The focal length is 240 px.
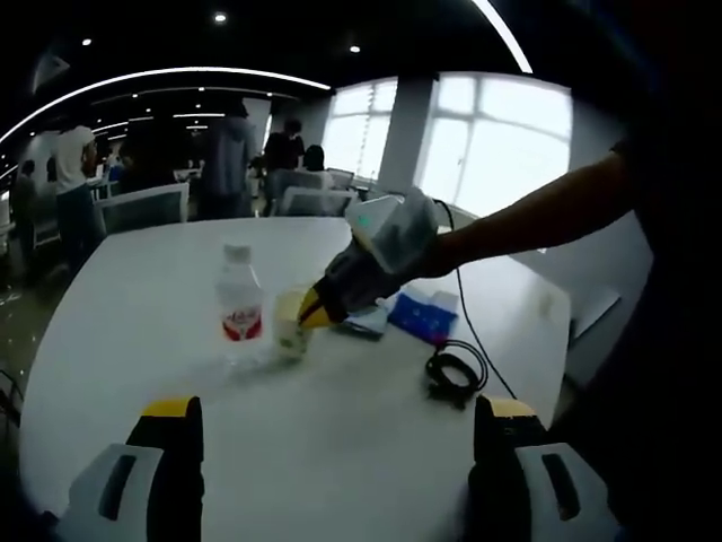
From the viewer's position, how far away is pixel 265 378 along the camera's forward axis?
0.985ft

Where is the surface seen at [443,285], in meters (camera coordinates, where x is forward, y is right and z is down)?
(0.670, 0.280, -0.004)

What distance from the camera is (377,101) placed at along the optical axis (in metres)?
3.23

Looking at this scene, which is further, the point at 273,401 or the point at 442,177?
the point at 442,177

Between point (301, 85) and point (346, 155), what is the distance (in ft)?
8.18

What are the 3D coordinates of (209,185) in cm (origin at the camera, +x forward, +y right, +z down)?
(162.3, -116.2, -83.7)

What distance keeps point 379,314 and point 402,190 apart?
3157 mm

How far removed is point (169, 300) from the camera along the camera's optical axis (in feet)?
1.27

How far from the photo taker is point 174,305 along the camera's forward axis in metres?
0.38

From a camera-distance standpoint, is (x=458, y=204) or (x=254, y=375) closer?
(x=254, y=375)

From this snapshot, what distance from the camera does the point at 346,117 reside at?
3918 millimetres

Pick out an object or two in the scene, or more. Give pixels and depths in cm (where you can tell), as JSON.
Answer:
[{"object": "clear water bottle", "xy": [238, 307]}, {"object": "white table", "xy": [137, 340]}, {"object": "coiled black cable", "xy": [456, 372]}, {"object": "blue packet", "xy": [424, 313], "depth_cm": 46.6}, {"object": "pale yellow cup", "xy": [291, 323], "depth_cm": 30.3}]

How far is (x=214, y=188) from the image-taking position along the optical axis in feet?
5.30

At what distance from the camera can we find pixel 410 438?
0.830 feet

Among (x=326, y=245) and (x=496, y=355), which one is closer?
(x=496, y=355)

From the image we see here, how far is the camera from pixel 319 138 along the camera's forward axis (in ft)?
14.86

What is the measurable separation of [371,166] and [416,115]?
1.19 metres

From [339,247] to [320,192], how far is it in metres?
0.49
